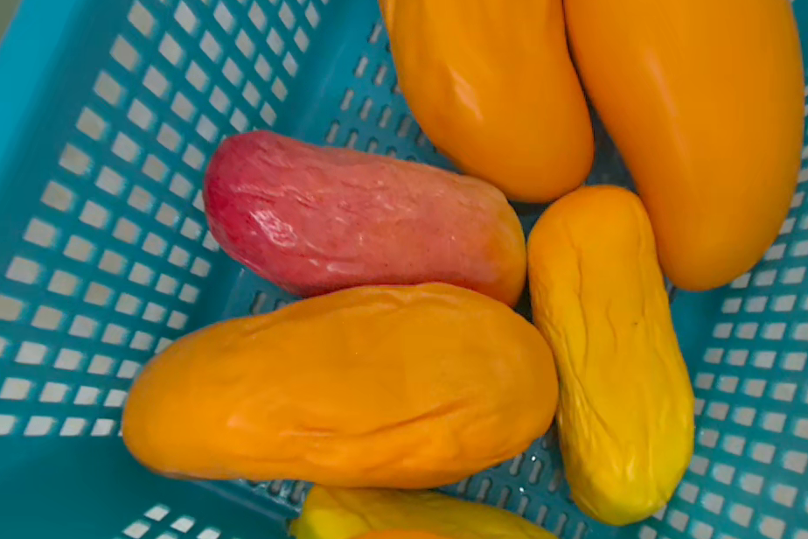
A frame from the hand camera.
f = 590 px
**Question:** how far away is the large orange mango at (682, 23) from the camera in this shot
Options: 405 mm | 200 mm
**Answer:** 200 mm

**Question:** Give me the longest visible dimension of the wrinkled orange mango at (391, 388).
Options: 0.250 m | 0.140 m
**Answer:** 0.140 m

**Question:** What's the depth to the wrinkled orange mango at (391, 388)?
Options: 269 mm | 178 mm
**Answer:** 178 mm

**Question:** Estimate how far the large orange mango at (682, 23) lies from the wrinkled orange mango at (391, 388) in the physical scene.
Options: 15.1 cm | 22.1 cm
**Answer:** 15.1 cm

